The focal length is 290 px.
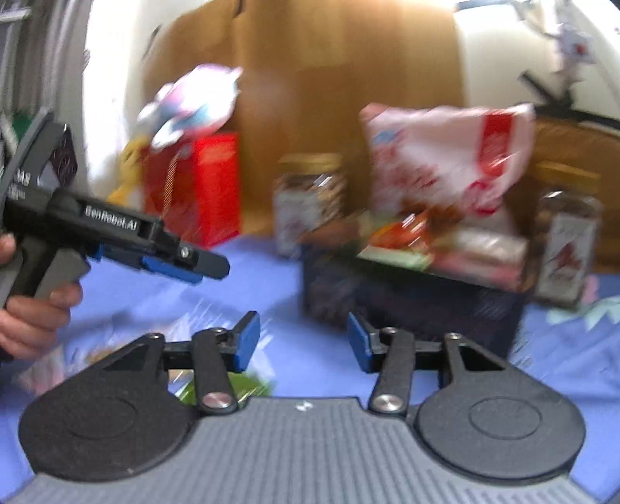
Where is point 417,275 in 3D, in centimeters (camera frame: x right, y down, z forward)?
(8.0, 2.0, 18.9)

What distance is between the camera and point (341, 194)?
429 millimetres

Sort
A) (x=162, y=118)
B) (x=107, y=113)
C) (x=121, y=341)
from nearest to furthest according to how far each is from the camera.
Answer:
(x=121, y=341) < (x=162, y=118) < (x=107, y=113)

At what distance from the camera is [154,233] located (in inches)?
6.16

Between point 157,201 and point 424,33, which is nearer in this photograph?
point 424,33

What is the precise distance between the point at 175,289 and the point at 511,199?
16.90 inches

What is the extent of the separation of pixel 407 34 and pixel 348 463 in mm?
476

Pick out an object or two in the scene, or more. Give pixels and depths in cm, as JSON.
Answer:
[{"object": "orange-red snack packet", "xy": [399, 233], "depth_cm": 30.1}, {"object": "red carton", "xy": [194, 186], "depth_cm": 45.6}, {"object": "dark blue box", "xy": [407, 306], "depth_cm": 20.0}, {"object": "pink snack bag", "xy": [446, 155], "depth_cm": 30.6}]

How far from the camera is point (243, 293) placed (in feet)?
1.08

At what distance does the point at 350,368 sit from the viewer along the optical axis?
0.663 ft

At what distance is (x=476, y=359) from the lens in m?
0.07

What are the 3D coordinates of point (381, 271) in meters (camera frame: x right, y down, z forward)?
(0.058, 0.018, 0.208)

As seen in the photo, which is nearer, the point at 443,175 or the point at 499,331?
the point at 499,331

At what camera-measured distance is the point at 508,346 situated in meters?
0.15

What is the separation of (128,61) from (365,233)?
0.93m

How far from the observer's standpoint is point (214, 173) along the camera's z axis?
0.48m

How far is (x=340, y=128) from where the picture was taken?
17.01 inches

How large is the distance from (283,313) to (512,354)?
228mm
